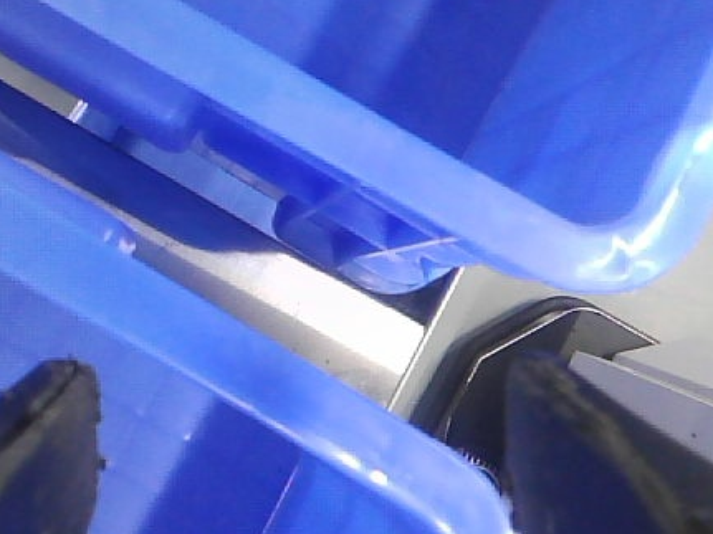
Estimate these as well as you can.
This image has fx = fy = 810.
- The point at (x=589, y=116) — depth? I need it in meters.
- Approx. 0.27 m
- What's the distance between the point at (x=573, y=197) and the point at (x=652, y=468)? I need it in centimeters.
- Approx. 16 cm
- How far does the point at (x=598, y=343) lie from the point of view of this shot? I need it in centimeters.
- Approx. 122 cm
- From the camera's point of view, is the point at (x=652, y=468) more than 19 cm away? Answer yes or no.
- No
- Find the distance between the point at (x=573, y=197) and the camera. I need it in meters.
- Approx. 0.24 m
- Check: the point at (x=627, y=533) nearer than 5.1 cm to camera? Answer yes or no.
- No
